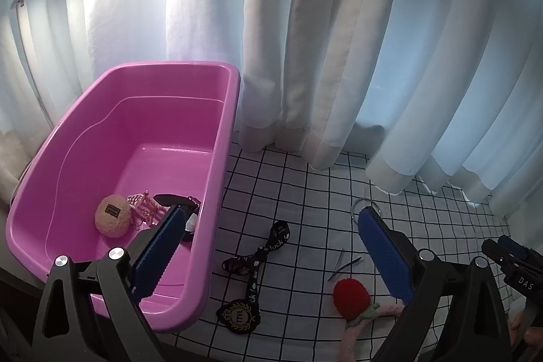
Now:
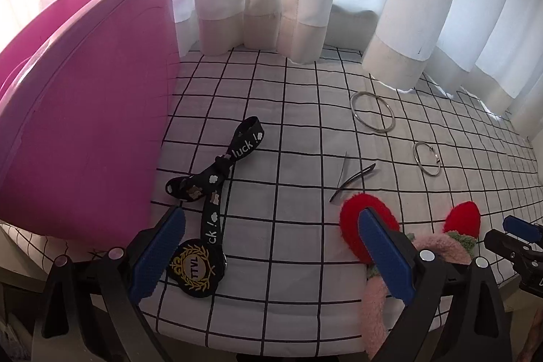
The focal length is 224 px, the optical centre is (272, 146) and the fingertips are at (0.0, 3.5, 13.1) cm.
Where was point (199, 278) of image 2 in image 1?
[242, 323]
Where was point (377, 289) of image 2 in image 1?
[351, 334]
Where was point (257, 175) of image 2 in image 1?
[283, 260]
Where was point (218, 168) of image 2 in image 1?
[259, 256]
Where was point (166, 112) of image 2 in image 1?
[217, 204]
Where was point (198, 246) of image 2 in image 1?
[243, 304]
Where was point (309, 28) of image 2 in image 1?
[330, 148]
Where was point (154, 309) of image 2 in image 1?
[208, 341]
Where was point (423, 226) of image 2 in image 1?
[389, 298]
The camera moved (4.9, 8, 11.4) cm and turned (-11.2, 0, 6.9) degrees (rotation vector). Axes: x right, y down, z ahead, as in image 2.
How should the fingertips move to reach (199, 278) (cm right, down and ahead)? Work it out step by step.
Match in image 1: (242, 323)
Lens distortion: too large to triangulate
Depth ≈ 16.1 cm
Right of the camera ≈ -6.3 cm
Down from the camera ≈ 11.5 cm
Offset = (right, down, depth) − fingertips = (-6.3, 11.5, 16.1) − (0.0, 3.5, 13.1) = (-6.3, 8.0, 3.0) cm
Between the fingers? no
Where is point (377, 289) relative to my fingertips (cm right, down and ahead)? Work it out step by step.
Match in image 1: (351, 334)
Lens distortion: too large to triangulate
Depth ≈ 14.6 cm
Right of the camera ≈ 8.9 cm
Down from the camera ≈ 12.2 cm
Offset = (right, down, depth) − fingertips = (8.9, 12.2, 14.6) − (0.0, 3.5, 13.1) = (8.9, 8.7, 1.5) cm
Between the fingers? no
